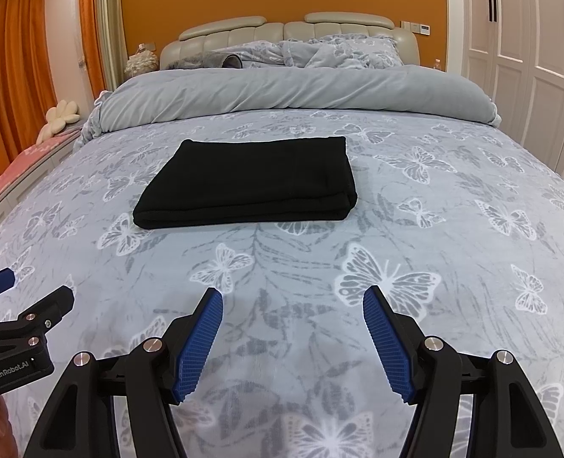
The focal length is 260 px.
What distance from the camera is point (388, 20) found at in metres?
1.326

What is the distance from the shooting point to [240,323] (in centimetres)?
23.9

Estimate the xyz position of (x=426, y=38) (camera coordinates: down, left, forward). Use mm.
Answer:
(-1535, -1140, 1464)

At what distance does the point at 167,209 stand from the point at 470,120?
1.003 metres

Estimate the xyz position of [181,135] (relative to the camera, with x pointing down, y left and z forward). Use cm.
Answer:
(-28.2, 30.6, 72.7)

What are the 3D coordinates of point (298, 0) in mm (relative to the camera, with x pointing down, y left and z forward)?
(-1657, -97, 1370)

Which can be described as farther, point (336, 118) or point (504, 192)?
point (336, 118)

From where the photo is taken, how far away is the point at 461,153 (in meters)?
0.508

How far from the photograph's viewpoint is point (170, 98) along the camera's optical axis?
35.05 inches

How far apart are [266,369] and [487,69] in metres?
2.250

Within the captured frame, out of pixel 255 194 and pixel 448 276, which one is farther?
pixel 255 194

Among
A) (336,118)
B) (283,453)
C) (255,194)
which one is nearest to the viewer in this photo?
(283,453)

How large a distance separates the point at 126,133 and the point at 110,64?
129.4 centimetres

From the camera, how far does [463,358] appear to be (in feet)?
0.217

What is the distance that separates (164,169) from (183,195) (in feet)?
0.376

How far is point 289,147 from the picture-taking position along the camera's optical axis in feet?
1.395

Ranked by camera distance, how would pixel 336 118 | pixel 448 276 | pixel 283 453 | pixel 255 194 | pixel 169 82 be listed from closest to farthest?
pixel 283 453 < pixel 448 276 < pixel 255 194 < pixel 336 118 < pixel 169 82

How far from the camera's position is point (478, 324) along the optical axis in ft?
0.653

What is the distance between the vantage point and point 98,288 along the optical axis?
0.926 feet

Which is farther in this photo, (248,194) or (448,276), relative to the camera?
(248,194)

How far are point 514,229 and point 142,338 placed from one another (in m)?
0.523

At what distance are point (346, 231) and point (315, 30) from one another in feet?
5.508

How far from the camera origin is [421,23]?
1385 millimetres
